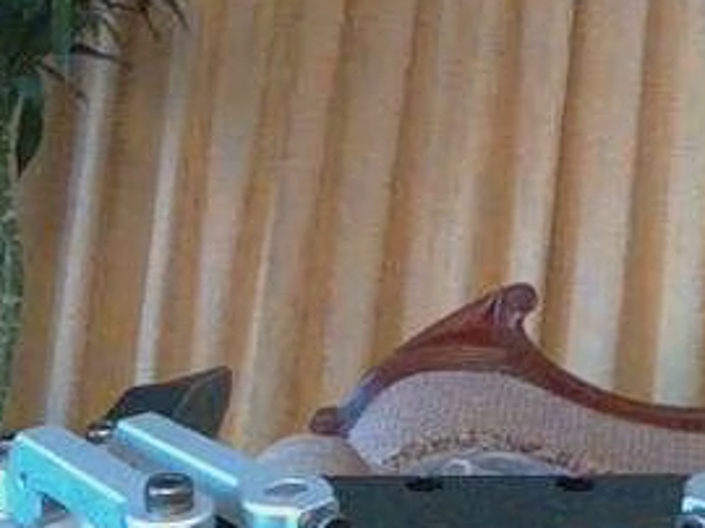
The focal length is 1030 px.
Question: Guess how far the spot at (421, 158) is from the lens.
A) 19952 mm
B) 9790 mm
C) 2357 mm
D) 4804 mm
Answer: C

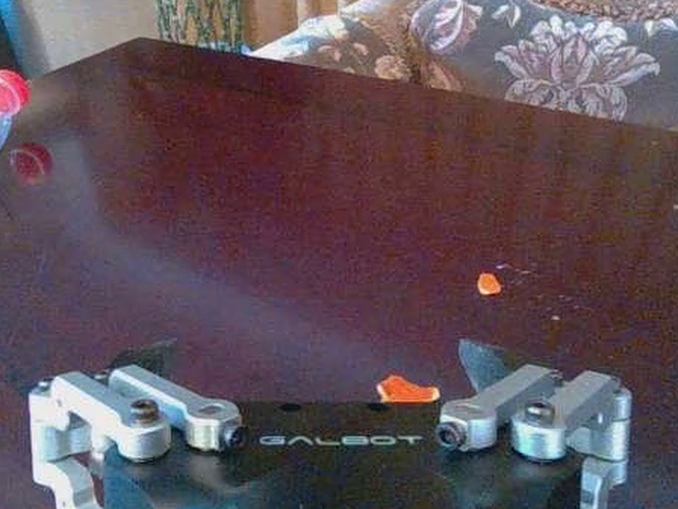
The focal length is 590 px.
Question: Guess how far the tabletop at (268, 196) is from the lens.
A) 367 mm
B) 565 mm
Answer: A

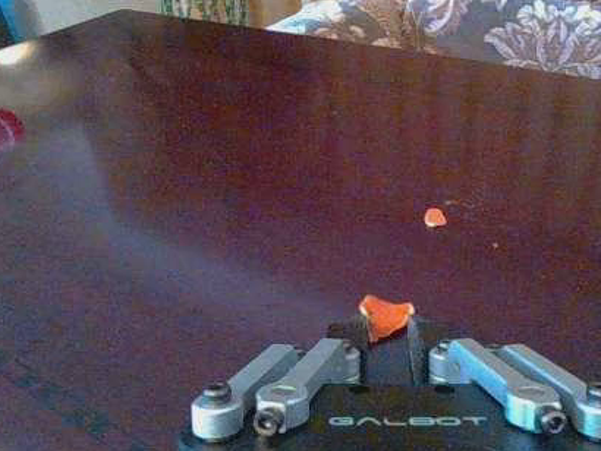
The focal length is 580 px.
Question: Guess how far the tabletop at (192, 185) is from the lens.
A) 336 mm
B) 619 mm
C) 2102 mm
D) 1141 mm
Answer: A

